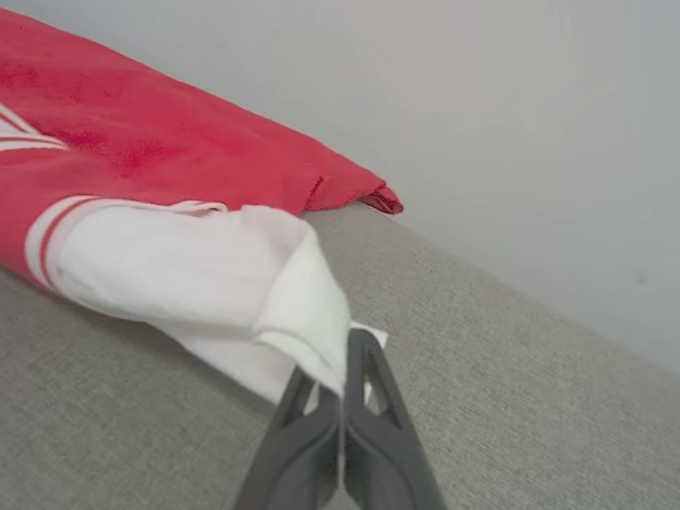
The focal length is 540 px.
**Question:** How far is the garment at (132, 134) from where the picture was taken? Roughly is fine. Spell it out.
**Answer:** Twenty-six centimetres

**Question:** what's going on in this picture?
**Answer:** a dark two-fingered gripper is at the white end of a piece of red and white fabric, which looks like clothing, lying on a grey surface.

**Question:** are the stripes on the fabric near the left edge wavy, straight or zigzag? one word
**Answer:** straight

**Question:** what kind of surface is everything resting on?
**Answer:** it's a grey, fabric-like textured surface next to a pale wall.

